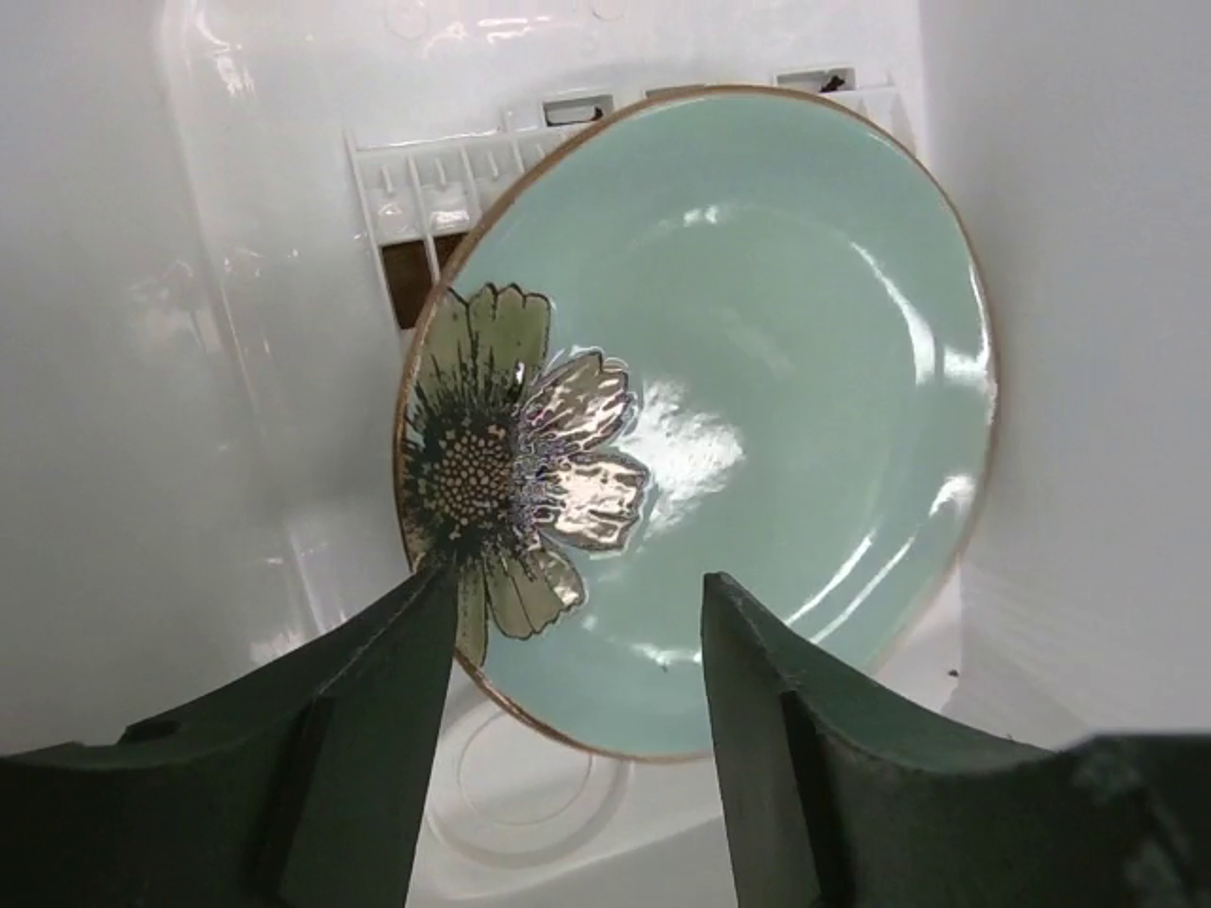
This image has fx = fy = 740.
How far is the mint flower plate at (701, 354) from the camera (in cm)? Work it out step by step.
Actual size ≈ 19.4 cm
Edges: (413, 563), (975, 269)
Size in pixels = √((975 - 413)² + (563 - 269)²) = 634 px
Depth = focal length × actual size / size in pixels = 740 × 19.4 / 634 = 22.6 cm
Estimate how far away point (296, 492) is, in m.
0.214
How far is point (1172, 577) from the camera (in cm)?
21.1
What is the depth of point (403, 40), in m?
0.203
